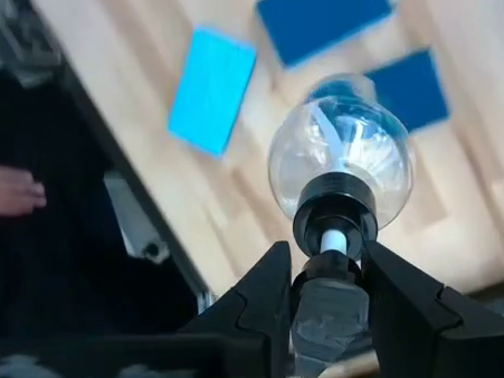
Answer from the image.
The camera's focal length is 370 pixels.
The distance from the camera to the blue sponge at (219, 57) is 35 centimeters.
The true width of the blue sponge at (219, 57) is 6 centimeters.
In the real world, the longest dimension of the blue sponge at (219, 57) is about 11 centimeters.
